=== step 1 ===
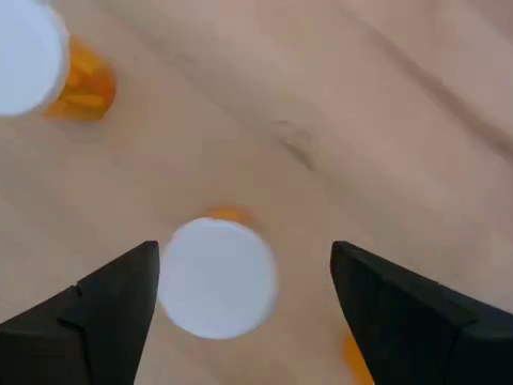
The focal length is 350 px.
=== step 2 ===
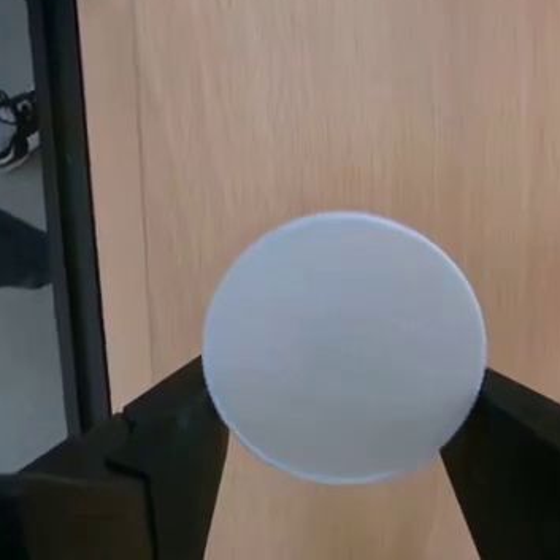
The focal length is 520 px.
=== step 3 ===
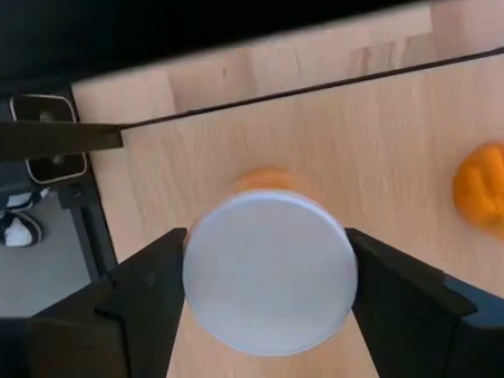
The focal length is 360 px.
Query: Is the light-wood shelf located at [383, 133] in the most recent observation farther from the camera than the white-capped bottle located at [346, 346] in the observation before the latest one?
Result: Yes
